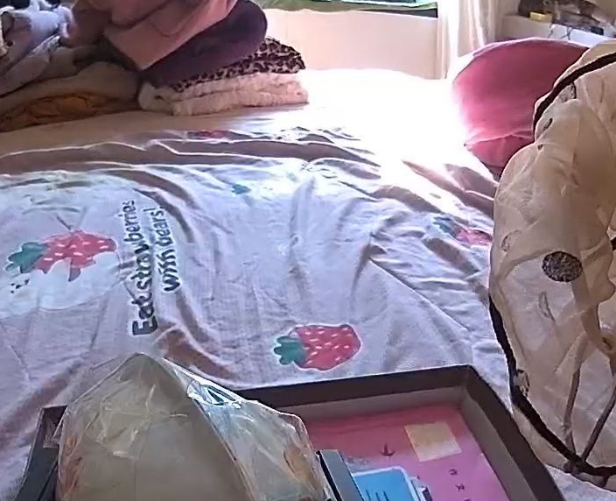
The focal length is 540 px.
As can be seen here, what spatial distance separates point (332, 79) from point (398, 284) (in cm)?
111.5

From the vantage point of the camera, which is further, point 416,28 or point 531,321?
point 416,28

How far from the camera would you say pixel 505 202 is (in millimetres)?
125

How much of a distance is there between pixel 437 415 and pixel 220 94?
3.086ft

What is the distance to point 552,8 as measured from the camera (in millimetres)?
2718

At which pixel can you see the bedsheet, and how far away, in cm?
[117,247], 54.8 cm

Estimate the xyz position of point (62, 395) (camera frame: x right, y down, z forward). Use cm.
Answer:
(-17.8, 10.5, 35.5)

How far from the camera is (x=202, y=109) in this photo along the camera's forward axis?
112.8 centimetres

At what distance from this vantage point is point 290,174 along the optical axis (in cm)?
74.0

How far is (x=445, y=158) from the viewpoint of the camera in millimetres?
802

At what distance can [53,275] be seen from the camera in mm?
494

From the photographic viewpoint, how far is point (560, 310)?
4.45 inches

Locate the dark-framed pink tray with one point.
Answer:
[504, 426]

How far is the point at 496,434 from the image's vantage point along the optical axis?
13.38 inches

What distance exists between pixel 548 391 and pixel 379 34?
118.16 inches

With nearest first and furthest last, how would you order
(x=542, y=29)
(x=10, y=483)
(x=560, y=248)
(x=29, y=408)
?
(x=560, y=248) → (x=10, y=483) → (x=29, y=408) → (x=542, y=29)

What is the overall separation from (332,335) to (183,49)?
0.851 metres

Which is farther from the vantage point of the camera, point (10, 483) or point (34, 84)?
point (34, 84)

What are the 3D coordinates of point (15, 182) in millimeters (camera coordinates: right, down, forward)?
(-421, -111, 706)
